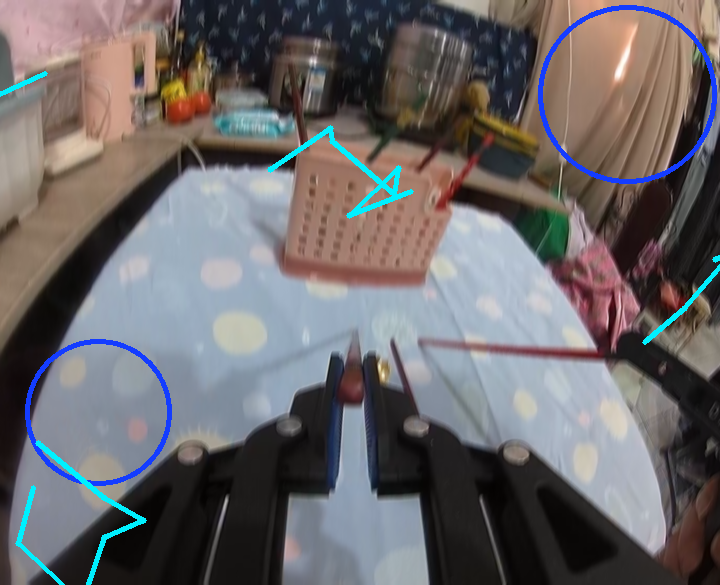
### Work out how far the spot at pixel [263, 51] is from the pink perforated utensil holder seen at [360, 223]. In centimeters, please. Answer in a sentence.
It comes to 111.7 centimeters.

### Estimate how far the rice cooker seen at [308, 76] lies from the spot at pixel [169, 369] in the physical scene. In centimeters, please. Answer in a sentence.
The distance is about 90.7 centimeters.

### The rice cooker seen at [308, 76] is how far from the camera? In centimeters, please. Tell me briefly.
About 80.2 centimeters.

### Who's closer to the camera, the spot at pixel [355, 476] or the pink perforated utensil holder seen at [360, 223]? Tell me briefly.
The spot at pixel [355, 476].

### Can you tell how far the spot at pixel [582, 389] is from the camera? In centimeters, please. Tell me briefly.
About 32.9 centimeters from the camera.

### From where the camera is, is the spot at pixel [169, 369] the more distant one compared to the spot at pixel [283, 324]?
no

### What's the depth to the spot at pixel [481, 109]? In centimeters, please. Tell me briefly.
Close to 93.3 centimeters.

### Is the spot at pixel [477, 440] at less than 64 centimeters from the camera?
yes

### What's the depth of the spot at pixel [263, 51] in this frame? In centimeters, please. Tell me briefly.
About 95.4 centimeters.

